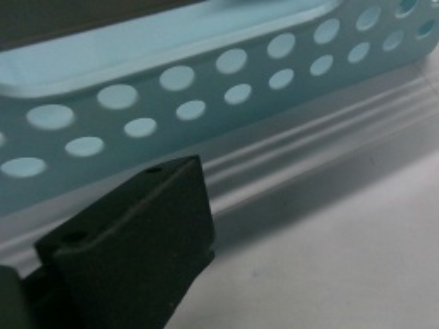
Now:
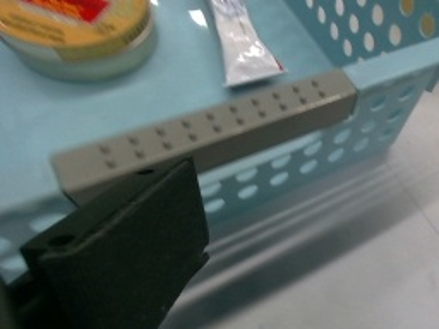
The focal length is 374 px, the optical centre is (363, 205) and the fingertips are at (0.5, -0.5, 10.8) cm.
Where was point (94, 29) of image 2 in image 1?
out of view
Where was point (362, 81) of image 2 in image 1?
out of view
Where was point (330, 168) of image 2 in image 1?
[350, 75]
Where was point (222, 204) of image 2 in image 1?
[202, 109]
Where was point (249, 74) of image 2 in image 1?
out of view
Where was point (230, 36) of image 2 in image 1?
out of view
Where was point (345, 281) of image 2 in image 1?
[367, 221]
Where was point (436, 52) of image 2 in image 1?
out of view
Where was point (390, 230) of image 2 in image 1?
[426, 159]
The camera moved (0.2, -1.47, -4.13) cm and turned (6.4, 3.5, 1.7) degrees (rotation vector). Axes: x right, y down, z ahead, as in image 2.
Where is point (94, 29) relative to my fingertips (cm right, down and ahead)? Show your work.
In image 1: out of view, so can't triangulate
Depth by eye ≈ 17.6 cm
Right of the camera ≈ -12.9 cm
Down from the camera ≈ -8.4 cm
From the fingertips = (right, down, depth) - fingertips = (-12.9, -8.4, 17.6) - (0.5, -0.5, 10.8) = (-13.4, -7.9, 6.8) cm
Between the fingers? no
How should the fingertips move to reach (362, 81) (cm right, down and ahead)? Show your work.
In image 1: out of view, so can't triangulate
Depth by eye ≈ 11.6 cm
Right of the camera = (x - centre x) × depth / focal length = (362 - 363) × 11.6 / 374 = 0.0 cm
Down from the camera = (y - centre y) × depth / focal length = (81 - 205) × 11.6 / 374 = -3.8 cm
From the fingertips = (right, down, depth) - fingertips = (0.0, -3.8, 11.6) - (0.5, -0.5, 10.8) = (-0.5, -3.3, 0.8) cm
Between the fingers? no
